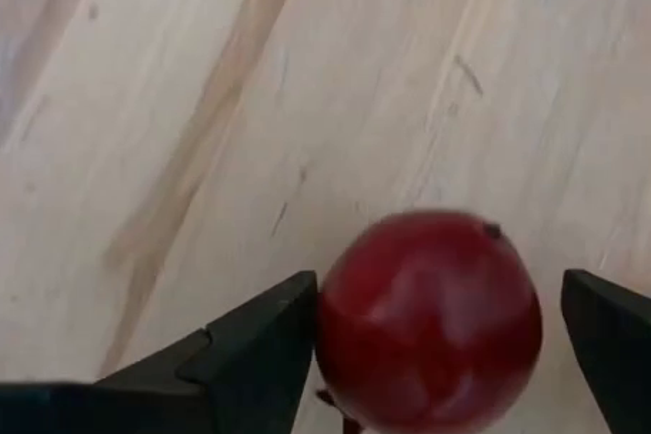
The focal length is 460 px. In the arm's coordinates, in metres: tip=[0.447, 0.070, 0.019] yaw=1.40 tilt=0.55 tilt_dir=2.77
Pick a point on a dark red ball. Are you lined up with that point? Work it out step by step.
Dark red ball: at (429, 324)
Going straight down, the gripper lands at: (438, 286)
Gap right in the image ~ -0.007 m
Gap up in the image ~ -0.006 m
Image right, in the arm's axes = (cos(yaw), sin(yaw)) = (cos(1.40), sin(1.40)) = (0.170, 0.985)
Image up, in the arm's axes = (-sin(yaw), cos(yaw)) = (-0.985, 0.170)
Move = gap right * image right + gap up * image up = -0.007 * (0.170, 0.985) + (-0.006) * (-0.985, 0.170) = (0.005, -0.008) m
Goal = tip + move = (0.447, 0.070) + (0.005, -0.008) = (0.452, 0.062) m
Length of the move = sqrt(0.005**2 + (-0.008)**2) = 0.009 m
Lined up (within 0.02 m)? 0.009 < 0.02, so yes
